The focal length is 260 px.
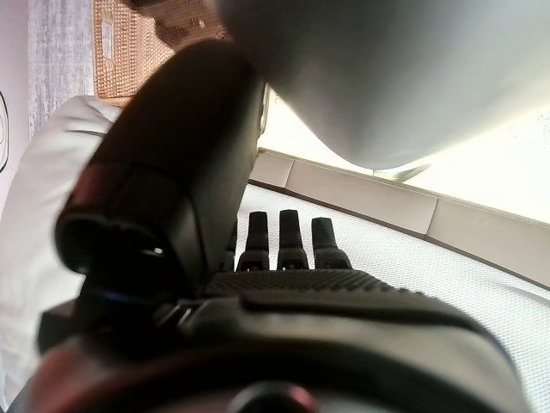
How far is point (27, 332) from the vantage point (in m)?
0.432

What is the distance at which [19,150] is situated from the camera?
1.257m

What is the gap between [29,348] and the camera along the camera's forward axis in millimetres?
436

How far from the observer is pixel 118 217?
46 mm
